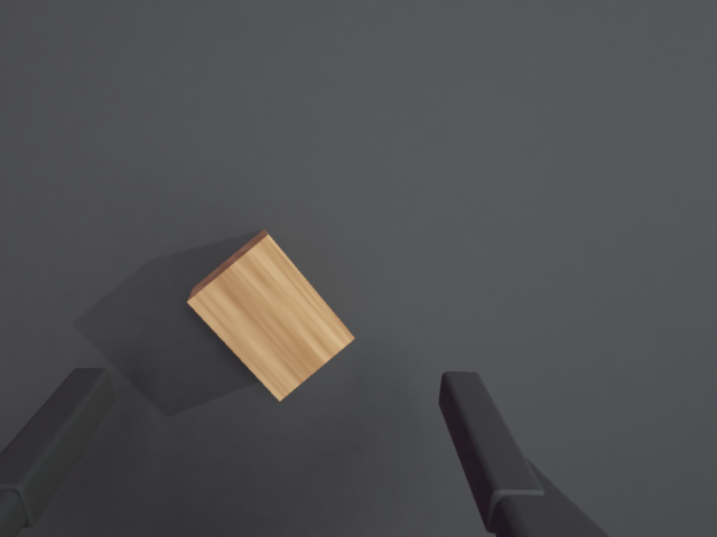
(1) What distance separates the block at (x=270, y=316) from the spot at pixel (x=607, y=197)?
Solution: roughly 0.135 m
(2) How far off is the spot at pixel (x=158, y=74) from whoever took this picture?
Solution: roughly 0.133 m
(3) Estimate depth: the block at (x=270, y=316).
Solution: roughly 0.134 m
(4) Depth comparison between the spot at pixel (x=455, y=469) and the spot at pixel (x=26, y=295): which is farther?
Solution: the spot at pixel (x=455, y=469)
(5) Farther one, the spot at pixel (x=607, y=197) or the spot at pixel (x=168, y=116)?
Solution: the spot at pixel (x=607, y=197)
